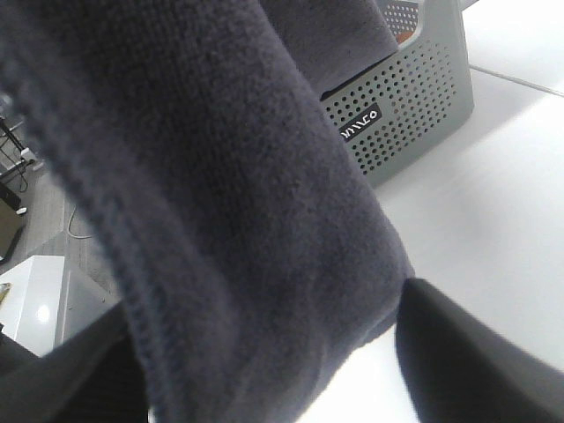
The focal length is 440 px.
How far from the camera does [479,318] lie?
1.158ft

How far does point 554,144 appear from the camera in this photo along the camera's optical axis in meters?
0.433

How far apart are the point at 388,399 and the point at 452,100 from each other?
298 millimetres

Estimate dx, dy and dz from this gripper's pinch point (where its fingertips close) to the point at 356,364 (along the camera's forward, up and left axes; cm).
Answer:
(24.9, -10.9, -6.2)

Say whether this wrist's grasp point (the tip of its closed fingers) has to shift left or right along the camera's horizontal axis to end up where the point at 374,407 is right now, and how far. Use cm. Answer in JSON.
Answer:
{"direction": "right", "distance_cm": 7.0}

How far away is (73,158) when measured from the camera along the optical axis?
68mm

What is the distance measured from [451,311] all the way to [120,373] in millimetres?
71

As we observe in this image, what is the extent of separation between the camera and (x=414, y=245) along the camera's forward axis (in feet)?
1.381

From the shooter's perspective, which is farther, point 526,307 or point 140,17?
point 526,307

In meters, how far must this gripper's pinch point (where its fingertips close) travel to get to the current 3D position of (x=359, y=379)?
0.274

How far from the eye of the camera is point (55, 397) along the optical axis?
0.218 ft

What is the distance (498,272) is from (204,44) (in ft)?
1.182

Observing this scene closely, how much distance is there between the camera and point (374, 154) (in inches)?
18.15

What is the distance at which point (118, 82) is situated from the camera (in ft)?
0.246

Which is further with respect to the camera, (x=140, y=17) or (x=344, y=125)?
(x=344, y=125)

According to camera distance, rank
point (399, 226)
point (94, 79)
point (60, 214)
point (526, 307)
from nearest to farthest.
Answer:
point (94, 79) < point (526, 307) < point (399, 226) < point (60, 214)

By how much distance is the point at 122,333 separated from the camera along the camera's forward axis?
8.7 centimetres

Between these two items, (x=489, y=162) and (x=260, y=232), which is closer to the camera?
(x=260, y=232)

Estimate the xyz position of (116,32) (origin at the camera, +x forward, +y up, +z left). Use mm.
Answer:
(74, 27, 27)

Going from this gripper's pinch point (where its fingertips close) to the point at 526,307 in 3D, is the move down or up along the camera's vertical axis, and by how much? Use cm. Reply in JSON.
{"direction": "down", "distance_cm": 5.4}

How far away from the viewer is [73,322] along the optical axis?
3.846ft

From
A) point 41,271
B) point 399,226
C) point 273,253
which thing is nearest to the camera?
point 273,253

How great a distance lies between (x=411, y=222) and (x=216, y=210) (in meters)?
0.381

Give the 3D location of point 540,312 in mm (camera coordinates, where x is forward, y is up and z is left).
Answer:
(337, -88, -196)

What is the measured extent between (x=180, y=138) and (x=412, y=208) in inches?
15.76

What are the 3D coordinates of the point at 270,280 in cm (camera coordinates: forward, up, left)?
(9.5, -1.8, 0.3)
